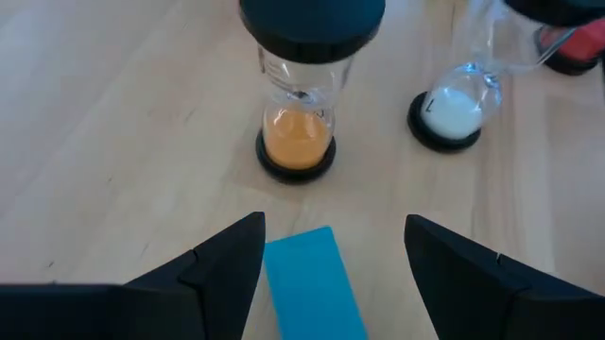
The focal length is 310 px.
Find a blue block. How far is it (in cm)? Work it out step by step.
Pixel: (312, 292)
Edges: (274, 303), (348, 281)
Size in pixels = √((348 − 274)² + (303 − 281)²) = 77 px
Actual size ≈ 3.4 cm
Distance from the camera = focal length × actual size ÷ size in pixels = 310 × 3.4 ÷ 77 = 13.7 cm
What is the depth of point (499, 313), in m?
0.06
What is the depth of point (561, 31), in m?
0.11
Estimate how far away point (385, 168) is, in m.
0.18
